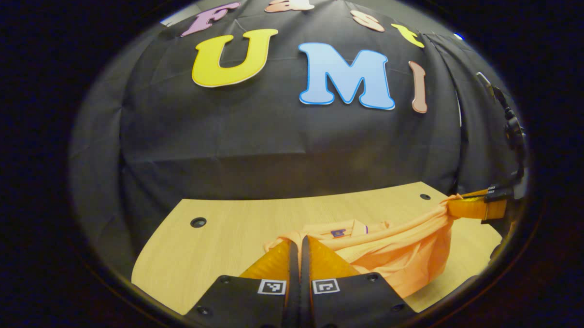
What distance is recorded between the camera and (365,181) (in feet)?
1.93

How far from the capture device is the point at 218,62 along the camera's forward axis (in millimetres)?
404

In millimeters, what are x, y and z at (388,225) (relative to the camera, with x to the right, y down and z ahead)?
(267, 193, 336)

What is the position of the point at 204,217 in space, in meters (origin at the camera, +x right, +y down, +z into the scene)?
(-0.296, 0.201, 0.430)

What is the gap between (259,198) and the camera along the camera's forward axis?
0.56 m

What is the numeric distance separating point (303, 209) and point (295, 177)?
13.0 centimetres

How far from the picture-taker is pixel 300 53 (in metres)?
0.42

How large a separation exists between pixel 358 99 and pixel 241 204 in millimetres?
617

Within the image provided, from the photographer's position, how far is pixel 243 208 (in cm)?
50.5

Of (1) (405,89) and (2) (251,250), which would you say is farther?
(1) (405,89)

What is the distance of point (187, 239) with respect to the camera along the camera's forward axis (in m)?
0.31

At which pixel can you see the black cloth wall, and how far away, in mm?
[289,150], 521 mm

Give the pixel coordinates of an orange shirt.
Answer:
(405, 253)

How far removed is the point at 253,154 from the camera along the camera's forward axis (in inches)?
20.24

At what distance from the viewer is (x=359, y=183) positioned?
0.59m

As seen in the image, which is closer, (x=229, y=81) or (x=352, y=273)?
(x=352, y=273)

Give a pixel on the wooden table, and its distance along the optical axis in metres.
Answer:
(221, 251), 0.291 metres

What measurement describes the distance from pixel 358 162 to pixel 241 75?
1.861 ft

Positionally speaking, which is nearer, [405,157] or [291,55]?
[291,55]

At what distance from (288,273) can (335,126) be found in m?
0.51
